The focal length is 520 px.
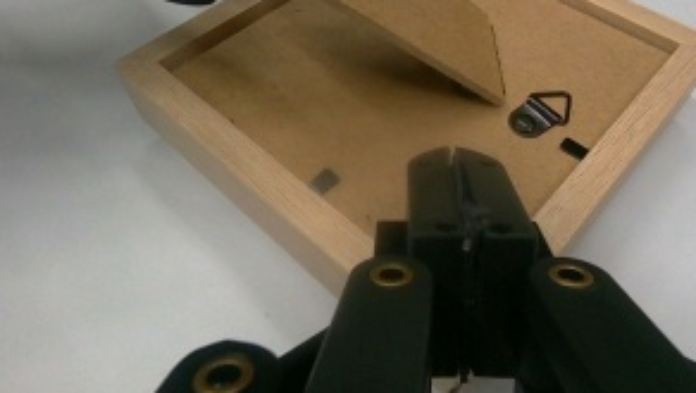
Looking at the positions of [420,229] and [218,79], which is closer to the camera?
[420,229]

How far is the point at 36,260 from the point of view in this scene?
0.147 metres

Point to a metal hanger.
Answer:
(542, 110)

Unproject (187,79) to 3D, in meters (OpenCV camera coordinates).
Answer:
(-0.043, -0.032, 0.145)

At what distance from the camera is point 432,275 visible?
0.243 ft

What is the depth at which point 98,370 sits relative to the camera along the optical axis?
0.424 ft

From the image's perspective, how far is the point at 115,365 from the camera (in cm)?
12.9

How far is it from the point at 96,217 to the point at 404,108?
0.092 m

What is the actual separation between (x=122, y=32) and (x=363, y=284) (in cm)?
17.4

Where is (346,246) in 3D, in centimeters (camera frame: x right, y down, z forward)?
(0.0, 1.0, 10.9)

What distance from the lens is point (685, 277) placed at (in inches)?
5.04

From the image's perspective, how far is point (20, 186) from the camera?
162mm

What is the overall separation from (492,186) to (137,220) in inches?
4.23

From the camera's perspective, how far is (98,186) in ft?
0.524

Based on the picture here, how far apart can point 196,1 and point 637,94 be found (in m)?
0.111

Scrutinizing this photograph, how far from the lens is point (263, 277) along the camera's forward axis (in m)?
0.139

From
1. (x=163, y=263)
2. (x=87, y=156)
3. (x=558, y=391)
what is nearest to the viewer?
(x=558, y=391)

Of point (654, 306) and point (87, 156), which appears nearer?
point (654, 306)
